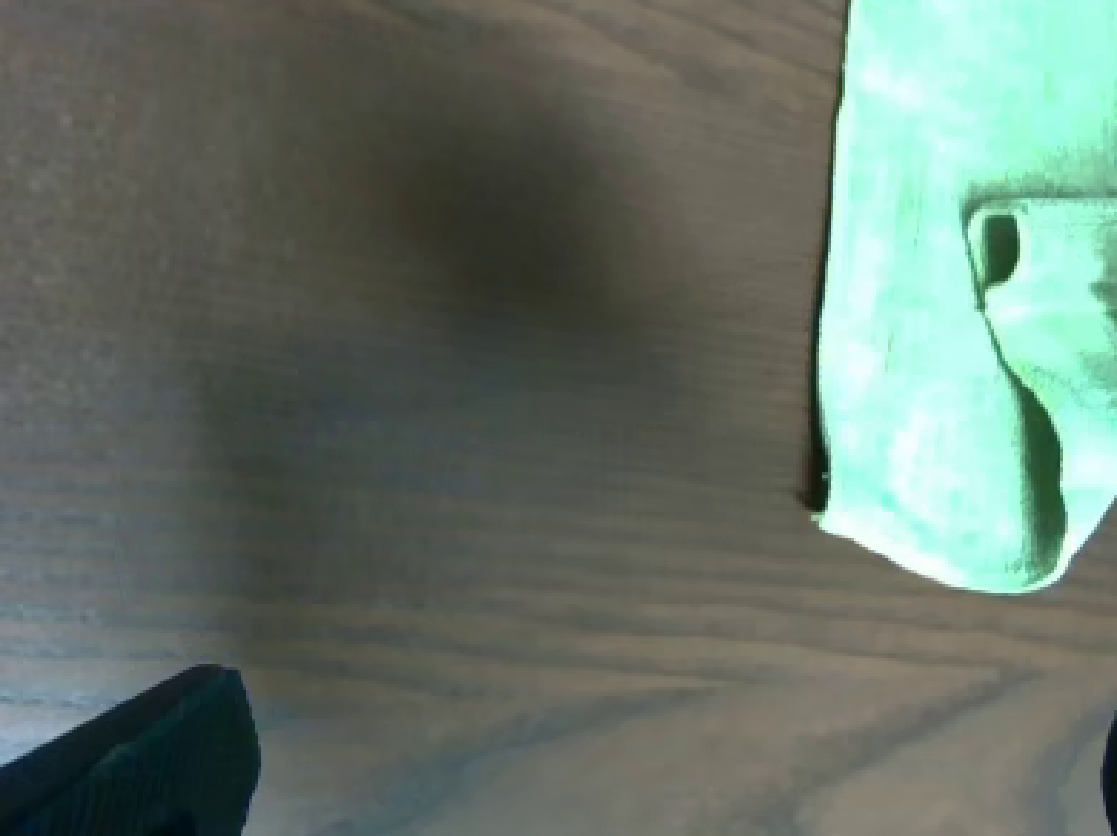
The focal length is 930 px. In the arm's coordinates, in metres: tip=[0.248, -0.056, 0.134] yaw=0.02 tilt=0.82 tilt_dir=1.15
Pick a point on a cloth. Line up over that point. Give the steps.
Cloth: pixel (1086, 138)
Going straight down, the gripper lands at: (414, 671)
Offset right in the picture ≈ 0.233 m
Offset up in the picture ≈ 0.194 m
Picture right, in the arm's axes = (cos(yaw), sin(yaw)) = (cos(0.02), sin(0.02)) = (1.000, 0.020)
Picture up, in the arm's axes = (-sin(yaw), cos(yaw)) = (-0.020, 1.000)
Move = offset right * picture right + offset up * picture up = 0.233 * (1.000, 0.020) + 0.194 * (-0.020, 1.000) = (0.229, 0.199) m
Goal = tip + move = (0.248, -0.056) + (0.229, 0.199) = (0.477, 0.143) m
Distance to move = sqrt(0.229^2 + 0.199^2) = 0.303 m
Already lined up (within 0.02 m)? 0.303 >= 0.02, so no
